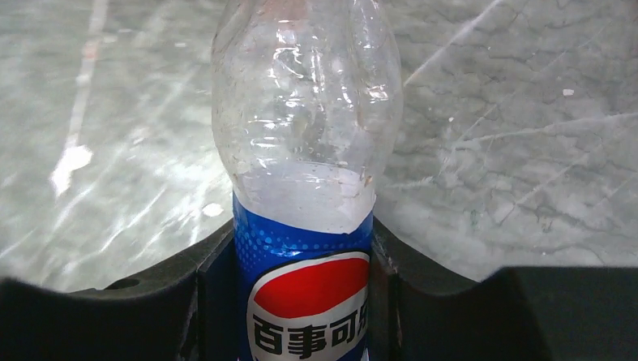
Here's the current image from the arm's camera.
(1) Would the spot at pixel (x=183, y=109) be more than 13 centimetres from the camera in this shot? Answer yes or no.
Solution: Yes.
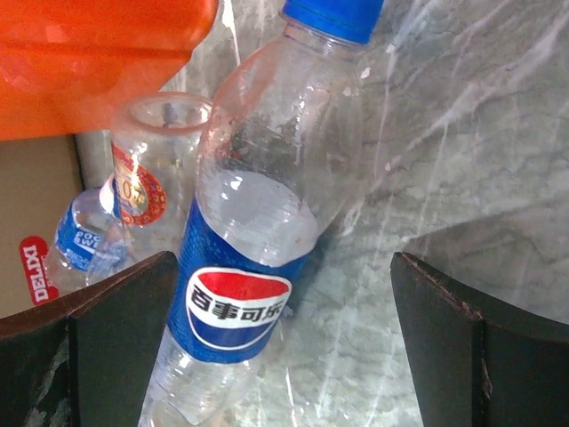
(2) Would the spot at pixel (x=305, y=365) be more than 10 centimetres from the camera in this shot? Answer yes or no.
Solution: Yes.
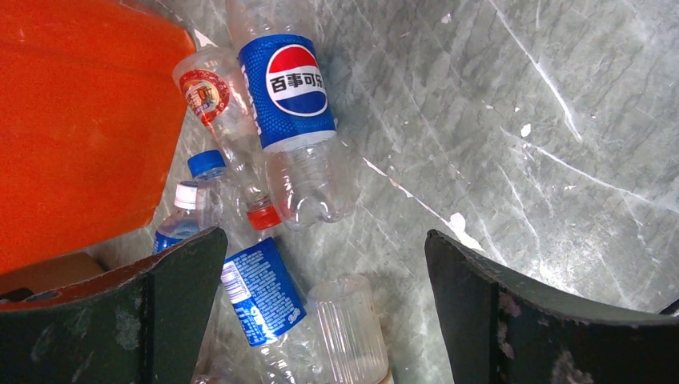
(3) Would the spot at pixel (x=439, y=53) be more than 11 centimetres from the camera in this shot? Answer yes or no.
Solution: Yes.
